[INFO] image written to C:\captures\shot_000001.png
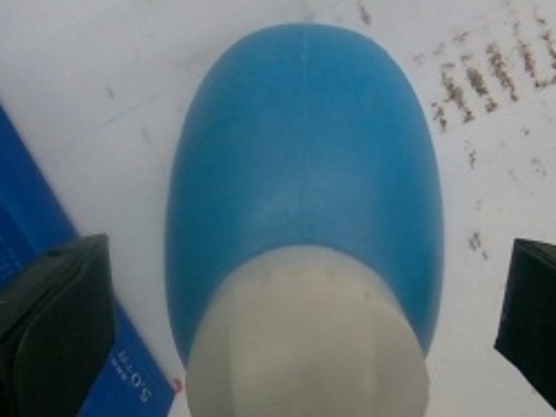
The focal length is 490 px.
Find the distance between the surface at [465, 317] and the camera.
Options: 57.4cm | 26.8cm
26.8cm
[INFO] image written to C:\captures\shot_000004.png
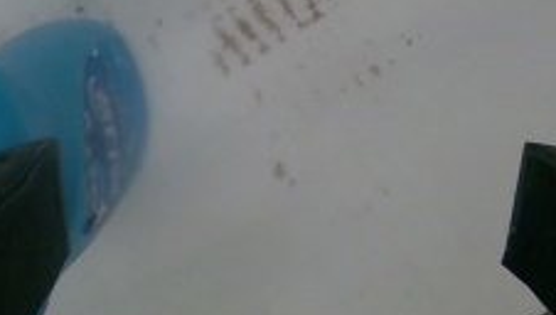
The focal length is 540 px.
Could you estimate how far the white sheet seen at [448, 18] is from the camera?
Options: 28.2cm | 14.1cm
28.2cm
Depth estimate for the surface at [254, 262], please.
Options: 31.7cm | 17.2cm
31.7cm
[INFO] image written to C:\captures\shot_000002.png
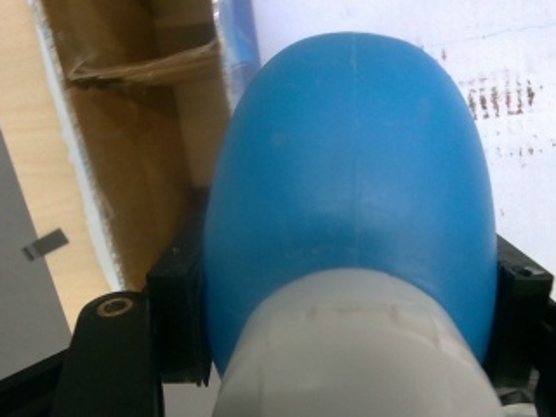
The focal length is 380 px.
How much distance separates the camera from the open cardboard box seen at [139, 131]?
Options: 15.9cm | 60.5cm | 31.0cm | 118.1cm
31.0cm
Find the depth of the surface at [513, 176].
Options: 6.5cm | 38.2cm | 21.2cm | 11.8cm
38.2cm
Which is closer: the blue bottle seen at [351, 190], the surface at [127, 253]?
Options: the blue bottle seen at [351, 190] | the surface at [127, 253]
the blue bottle seen at [351, 190]
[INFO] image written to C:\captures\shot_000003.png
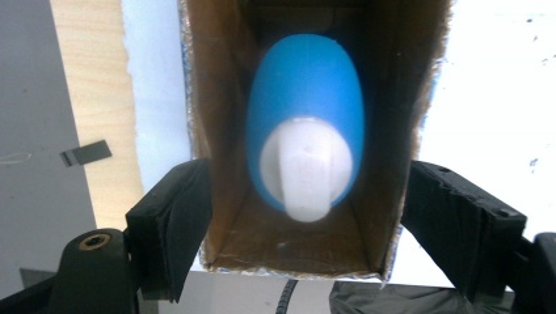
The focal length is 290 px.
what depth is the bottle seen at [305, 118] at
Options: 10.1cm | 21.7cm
10.1cm
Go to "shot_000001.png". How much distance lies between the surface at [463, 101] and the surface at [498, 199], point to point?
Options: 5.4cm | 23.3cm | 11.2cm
5.4cm
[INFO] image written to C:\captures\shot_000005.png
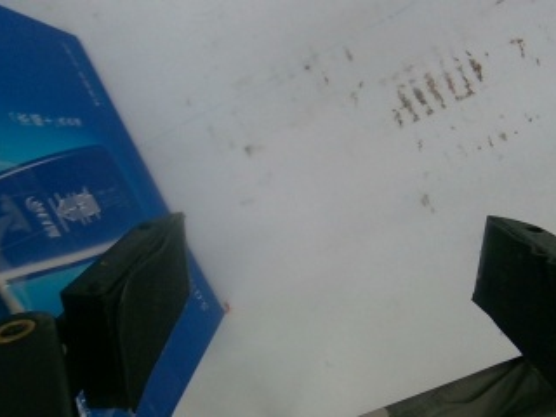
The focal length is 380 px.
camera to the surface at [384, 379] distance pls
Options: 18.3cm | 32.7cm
32.7cm
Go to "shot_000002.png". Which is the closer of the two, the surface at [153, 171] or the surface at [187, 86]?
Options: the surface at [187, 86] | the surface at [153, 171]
the surface at [153, 171]
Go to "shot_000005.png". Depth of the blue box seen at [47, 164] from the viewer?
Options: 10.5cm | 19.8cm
19.8cm
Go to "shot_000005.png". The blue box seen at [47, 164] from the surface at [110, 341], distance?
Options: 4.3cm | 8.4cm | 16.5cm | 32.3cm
16.5cm
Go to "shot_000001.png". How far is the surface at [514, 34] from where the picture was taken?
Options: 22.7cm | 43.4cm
22.7cm
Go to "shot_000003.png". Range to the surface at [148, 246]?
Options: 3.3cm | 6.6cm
6.6cm
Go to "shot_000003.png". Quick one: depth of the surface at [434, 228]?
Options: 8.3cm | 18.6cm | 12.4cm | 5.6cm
8.3cm
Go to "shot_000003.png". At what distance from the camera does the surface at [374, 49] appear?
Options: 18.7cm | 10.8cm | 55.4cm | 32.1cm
18.7cm
